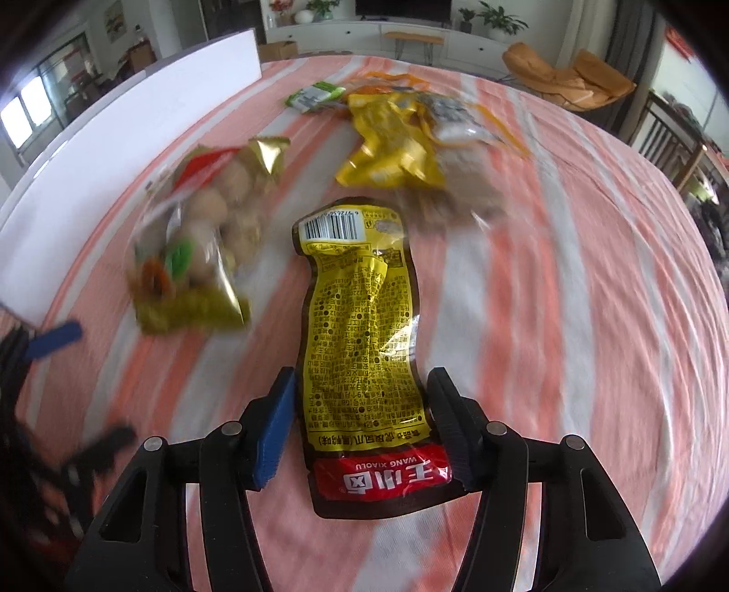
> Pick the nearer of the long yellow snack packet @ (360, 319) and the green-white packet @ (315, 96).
the long yellow snack packet
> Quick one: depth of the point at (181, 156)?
21.7 centimetres
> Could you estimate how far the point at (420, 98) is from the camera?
20.3 centimetres
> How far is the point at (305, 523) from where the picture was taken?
8.8 centimetres
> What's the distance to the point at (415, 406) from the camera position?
9.9 centimetres
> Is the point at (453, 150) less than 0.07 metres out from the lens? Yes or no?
no
